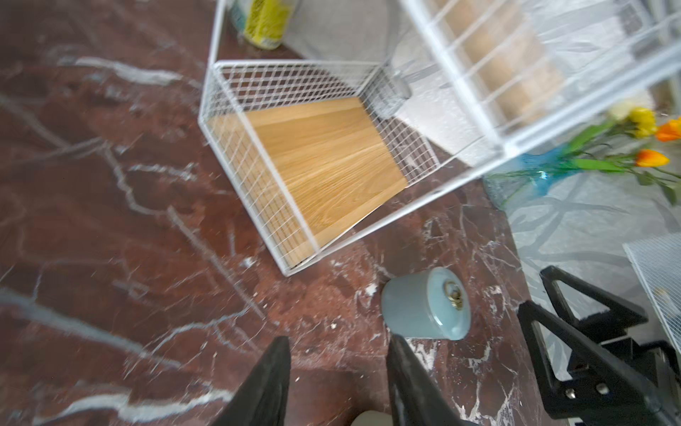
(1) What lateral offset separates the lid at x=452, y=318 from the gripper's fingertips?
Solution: 5.3 inches to the right
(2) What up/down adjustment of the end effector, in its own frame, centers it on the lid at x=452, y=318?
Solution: 5.6 inches down
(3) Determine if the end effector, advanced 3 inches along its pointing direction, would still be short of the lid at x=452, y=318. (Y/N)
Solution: Y
